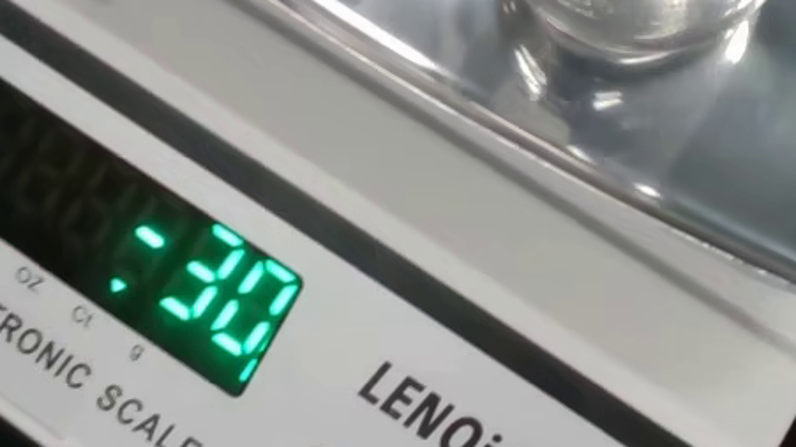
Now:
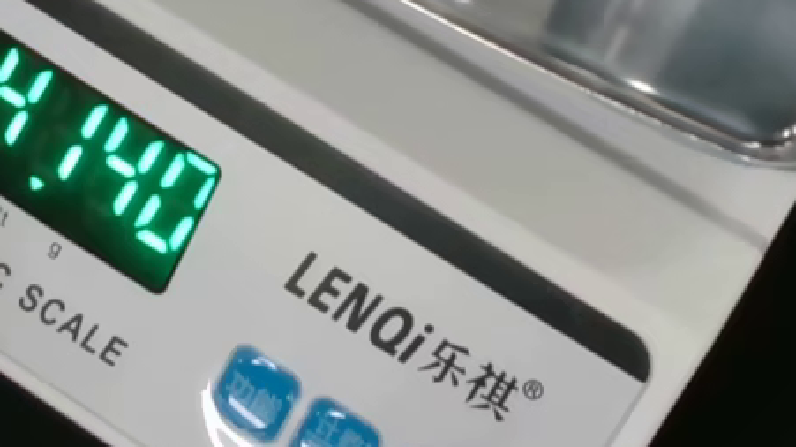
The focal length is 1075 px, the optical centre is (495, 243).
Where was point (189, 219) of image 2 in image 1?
[265, 324]
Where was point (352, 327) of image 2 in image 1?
[422, 434]
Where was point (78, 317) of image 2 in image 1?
[155, 417]
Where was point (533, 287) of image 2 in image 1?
[599, 401]
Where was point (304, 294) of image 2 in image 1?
[377, 401]
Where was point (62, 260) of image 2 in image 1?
[143, 362]
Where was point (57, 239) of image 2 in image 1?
[139, 341]
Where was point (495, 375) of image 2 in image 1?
out of view
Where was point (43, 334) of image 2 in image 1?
[118, 433]
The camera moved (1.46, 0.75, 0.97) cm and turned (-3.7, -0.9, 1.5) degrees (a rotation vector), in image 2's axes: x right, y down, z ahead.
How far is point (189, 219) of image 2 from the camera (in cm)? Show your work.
Match in image 1: (265, 324)
Lens distortion: small
Corrected for the turn = (265, 324) rotated by (3.7, 0.9, -1.5) degrees = (285, 260)
Parallax in x = 285 - 189 = 96 px
Pixels from centre = 285 - 495 = -210 px
Depth = (focal length * move right - pixels from centre * move ahead) / parallax = (1075 * 1.46 - (-210) * 0.97) / 96 = (1569.5 - (-203.7)) / 96 = 1773.2 / 96 = 18.5 cm
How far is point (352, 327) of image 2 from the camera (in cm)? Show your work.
Match in image 1: (422, 434)
Lens distortion: small
Corrected for the turn = (422, 434) rotated by (3.7, 0.9, -1.5) degrees = (444, 365)
Parallax in x = 444 - 352 = 92 px
Pixels from centre = 444 - 495 = -51 px
Depth = (focal length * move right - pixels from centre * move ahead) / parallax = (1075 * 1.46 - (-51) * 0.97) / 92 = (1569.5 - (-49.47)) / 92 = 1618.97 / 92 = 17.6 cm
